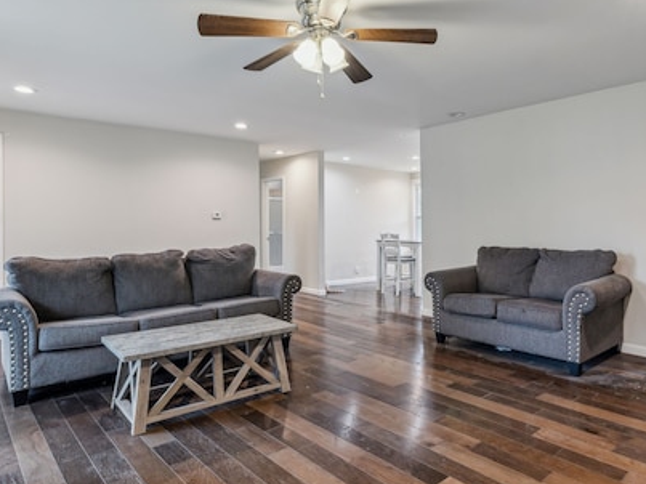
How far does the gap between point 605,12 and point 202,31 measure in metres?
2.15

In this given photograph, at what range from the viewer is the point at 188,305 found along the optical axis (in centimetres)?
431

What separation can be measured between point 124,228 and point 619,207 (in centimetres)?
533

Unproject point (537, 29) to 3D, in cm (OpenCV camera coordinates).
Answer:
(131, -130, 256)

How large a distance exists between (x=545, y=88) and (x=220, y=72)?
2.74 m

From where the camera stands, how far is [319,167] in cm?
734

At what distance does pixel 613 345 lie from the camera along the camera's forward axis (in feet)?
11.6

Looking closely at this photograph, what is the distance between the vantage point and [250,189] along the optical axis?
6693 mm

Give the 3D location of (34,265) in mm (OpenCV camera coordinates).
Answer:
(-2144, 169, 3851)

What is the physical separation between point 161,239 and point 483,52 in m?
4.52

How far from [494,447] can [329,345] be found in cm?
226

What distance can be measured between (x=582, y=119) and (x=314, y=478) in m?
3.69

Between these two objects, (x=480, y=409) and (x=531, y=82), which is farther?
(x=531, y=82)

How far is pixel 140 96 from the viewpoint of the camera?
4436 millimetres

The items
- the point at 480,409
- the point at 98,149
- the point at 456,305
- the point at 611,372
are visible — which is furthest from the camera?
the point at 98,149

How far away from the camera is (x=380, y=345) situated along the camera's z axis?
14.0 ft

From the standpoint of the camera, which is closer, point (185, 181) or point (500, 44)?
point (500, 44)

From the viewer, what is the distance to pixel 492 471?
202 centimetres

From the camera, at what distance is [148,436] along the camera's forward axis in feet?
8.87

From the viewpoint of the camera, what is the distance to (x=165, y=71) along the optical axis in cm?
366

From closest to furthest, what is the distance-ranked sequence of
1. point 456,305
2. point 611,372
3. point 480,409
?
point 480,409
point 611,372
point 456,305

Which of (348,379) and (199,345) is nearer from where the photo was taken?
(199,345)

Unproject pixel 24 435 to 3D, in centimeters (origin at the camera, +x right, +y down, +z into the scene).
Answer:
(-160, 106, 282)
